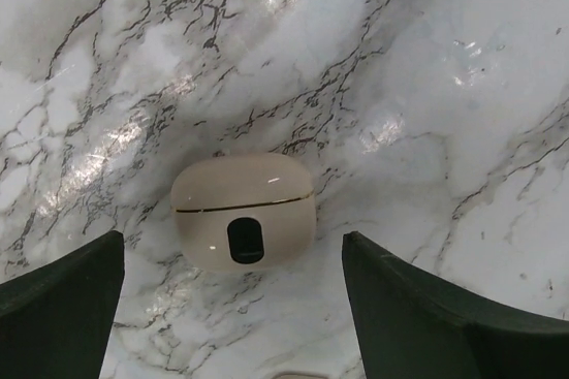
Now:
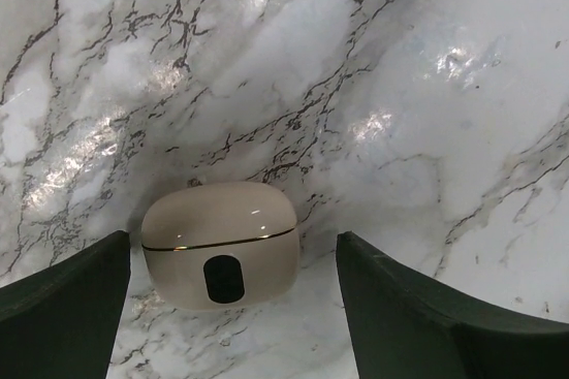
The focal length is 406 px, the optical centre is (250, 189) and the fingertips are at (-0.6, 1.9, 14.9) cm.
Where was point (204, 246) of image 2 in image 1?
[229, 208]
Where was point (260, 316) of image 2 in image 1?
[276, 285]
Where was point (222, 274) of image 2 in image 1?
[244, 234]
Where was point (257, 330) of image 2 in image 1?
[273, 299]
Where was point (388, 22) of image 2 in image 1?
[400, 8]
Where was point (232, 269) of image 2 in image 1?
[253, 230]
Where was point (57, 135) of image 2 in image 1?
[96, 108]
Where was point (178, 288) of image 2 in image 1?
[203, 248]
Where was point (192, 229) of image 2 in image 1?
[217, 193]
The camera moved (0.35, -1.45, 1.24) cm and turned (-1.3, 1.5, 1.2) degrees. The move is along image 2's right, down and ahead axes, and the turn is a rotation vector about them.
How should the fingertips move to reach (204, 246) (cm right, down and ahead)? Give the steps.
Match in image 1: (229, 208)
Lens distortion: small
Without the rotation = (229, 208) rotated by (1.3, -1.5, -1.2) degrees = (219, 199)
Shift in y = 199 - 246 = -47 px
Pixels from centre = 199 - 189 = 10 px
Depth = (focal length * move down - pixels from centre * move ahead) / shift = (406 * (-1.45) - 10 * 1.24) / (-47) = (-588.7 - 12.4) / (-47) = -601.1 / (-47) = 12.8 cm
Right of the camera = (x - centre x) * depth / focal length = (204 - 250) * 12.8 / 406 = -1.5 cm
Down from the camera = (y - centre y) * depth / focal length = (246 - 189) * 12.8 / 406 = 1.8 cm
From the fingertips = (right, down, depth) - fingertips = (-1.5, 1.8, 12.8) - (-0.6, 1.9, 14.9) = (-0.9, -0.1, -2.1) cm
Between the fingers? maybe
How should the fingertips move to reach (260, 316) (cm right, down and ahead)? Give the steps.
Match in image 1: (276, 285)
Lens distortion: small
Without the rotation = (276, 285) rotated by (1.3, -1.5, -1.2) degrees = (267, 275)
Shift in y = 275 - 316 = -41 px
Pixels from centre = 275 - 189 = 86 px
Depth = (focal length * move down - pixels from centre * move ahead) / shift = (406 * (-1.45) - 86 * 1.24) / (-41) = (-588.7 - 106.64) / (-41) = -695.34 / (-41) = 17.0 cm
Right of the camera = (x - centre x) * depth / focal length = (260 - 250) * 17.0 / 406 = 0.4 cm
Down from the camera = (y - centre y) * depth / focal length = (316 - 189) * 17.0 / 406 = 5.3 cm
From the fingertips = (right, down, depth) - fingertips = (0.4, 5.3, 17.0) - (-0.6, 1.9, 14.9) = (1.0, 3.4, 2.1) cm
Between the fingers? no
